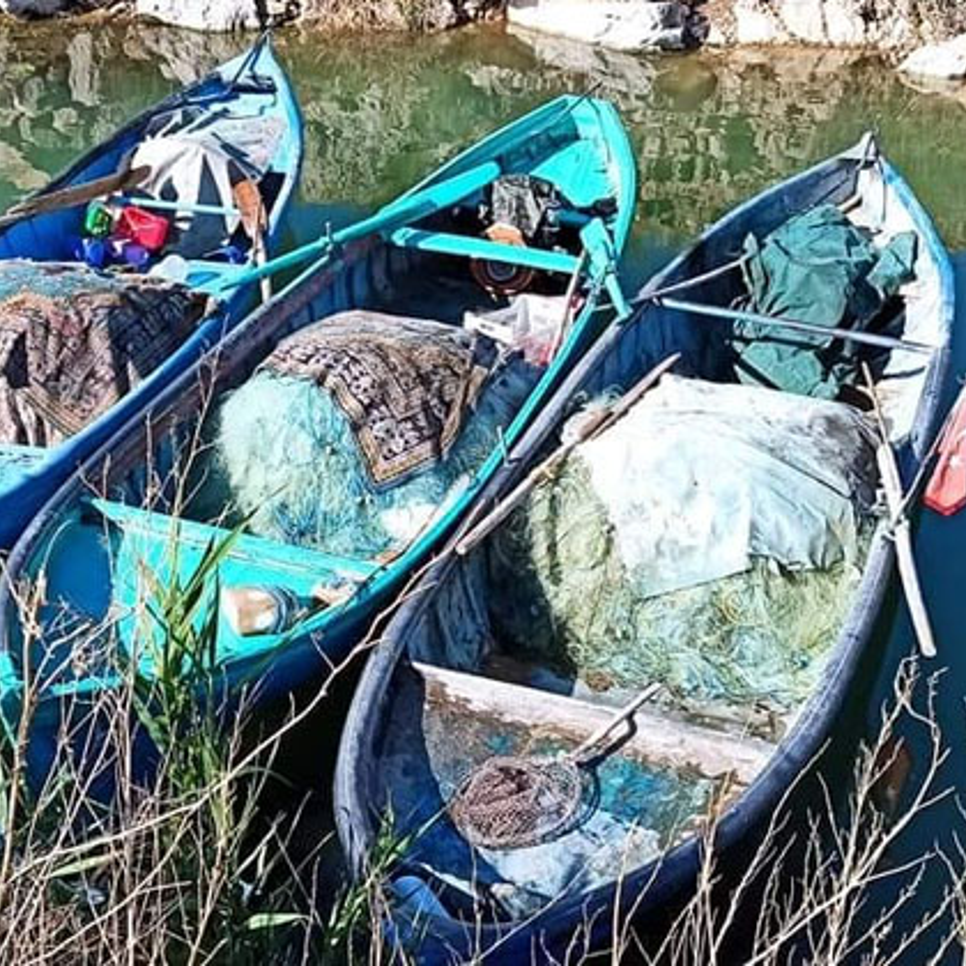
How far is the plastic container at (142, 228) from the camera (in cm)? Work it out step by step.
Opposite edges: (117, 218), (168, 238)
Real size ≈ 33.7 cm
Apparent size = sqrt((168 - 117)^2 + (238 - 218)^2) = 55 px
Focal length ≈ 1540 px
Depth = focal length * real size / apparent size = 1540 * 33.7 / 55 = 943.6 cm
